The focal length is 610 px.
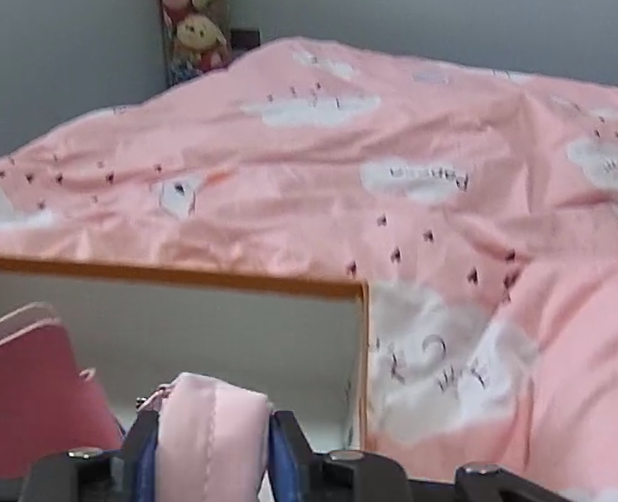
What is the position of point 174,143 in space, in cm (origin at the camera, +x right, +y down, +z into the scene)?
(-19.8, -16.1, 90.1)

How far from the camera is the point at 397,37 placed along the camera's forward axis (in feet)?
7.090

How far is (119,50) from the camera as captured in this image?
7.016ft

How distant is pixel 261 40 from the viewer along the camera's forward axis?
7.836 ft

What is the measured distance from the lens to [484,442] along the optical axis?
441 millimetres

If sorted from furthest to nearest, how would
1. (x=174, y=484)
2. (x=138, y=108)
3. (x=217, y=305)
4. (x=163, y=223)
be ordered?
(x=138, y=108), (x=163, y=223), (x=217, y=305), (x=174, y=484)

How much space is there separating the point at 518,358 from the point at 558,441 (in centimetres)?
13.8

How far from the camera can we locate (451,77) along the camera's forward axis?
1252 millimetres

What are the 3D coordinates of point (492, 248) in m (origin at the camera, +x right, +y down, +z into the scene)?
(0.189, -0.004, 0.620)

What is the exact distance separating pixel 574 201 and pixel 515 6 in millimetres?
1441

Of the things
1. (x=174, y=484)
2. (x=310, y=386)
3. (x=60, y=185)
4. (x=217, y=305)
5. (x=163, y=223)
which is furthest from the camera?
(x=60, y=185)

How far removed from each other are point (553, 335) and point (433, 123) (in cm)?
46.7

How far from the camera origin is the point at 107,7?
2027mm

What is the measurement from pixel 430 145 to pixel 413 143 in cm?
2.6

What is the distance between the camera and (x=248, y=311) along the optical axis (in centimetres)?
44.4

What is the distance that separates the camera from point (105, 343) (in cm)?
47.8

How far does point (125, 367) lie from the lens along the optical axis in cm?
49.5

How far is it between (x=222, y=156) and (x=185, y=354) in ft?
1.456

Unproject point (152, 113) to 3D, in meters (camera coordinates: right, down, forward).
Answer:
(-0.261, -0.236, 1.017)

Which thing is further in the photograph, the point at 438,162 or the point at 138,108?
the point at 138,108

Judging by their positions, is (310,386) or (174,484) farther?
(310,386)

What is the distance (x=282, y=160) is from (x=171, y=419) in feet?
2.485

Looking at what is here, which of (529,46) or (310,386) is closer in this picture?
(310,386)
